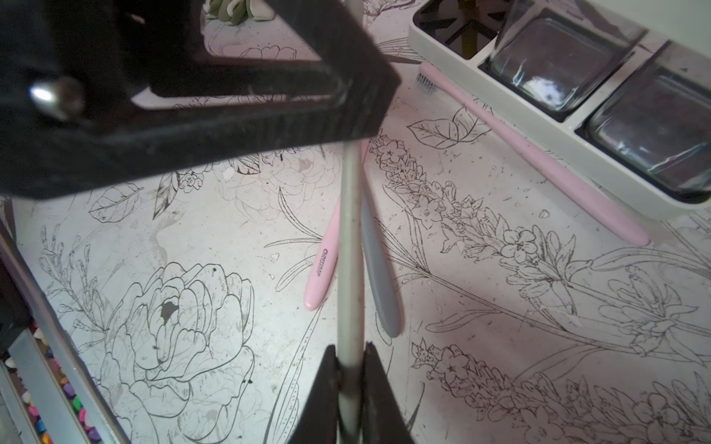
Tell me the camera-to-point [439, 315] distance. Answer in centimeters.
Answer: Approx. 16.3 cm.
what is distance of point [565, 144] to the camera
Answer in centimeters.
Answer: Approx. 16.9 cm.
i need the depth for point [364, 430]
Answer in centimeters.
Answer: Approx. 7.3 cm.
